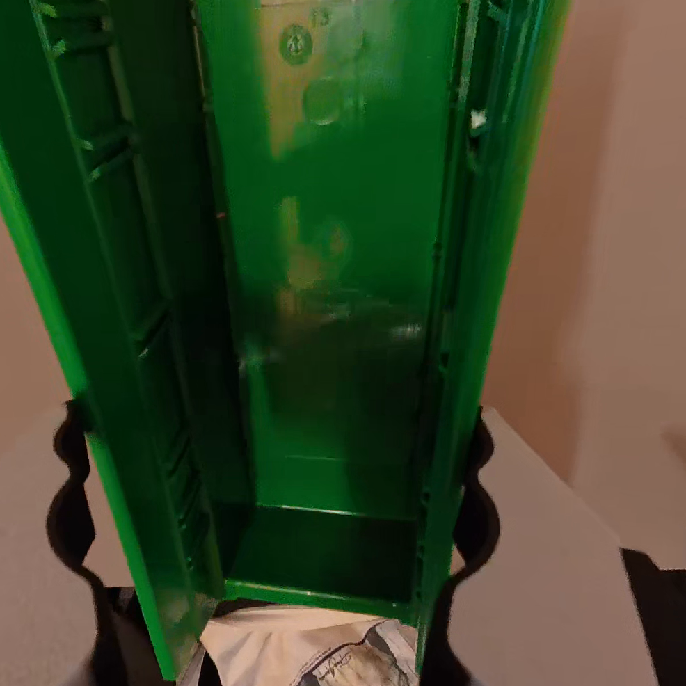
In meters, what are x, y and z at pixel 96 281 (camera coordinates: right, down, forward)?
(-0.060, -0.013, 0.135)

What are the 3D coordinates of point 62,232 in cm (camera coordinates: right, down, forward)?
(-6.2, -2.2, 12.3)

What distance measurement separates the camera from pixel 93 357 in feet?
0.431

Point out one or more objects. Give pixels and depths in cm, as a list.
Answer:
- top green bin (325,263): 19.7 cm

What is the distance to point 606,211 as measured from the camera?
0.281 metres

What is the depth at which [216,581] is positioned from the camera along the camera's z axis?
8.28 inches

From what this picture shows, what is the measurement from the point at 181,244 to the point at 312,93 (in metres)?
0.056

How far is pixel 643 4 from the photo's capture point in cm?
24.4

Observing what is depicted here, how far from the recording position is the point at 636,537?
394 mm

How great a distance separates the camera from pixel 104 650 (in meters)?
0.062

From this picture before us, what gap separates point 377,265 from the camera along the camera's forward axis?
7.63 inches

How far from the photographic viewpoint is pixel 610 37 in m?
0.248
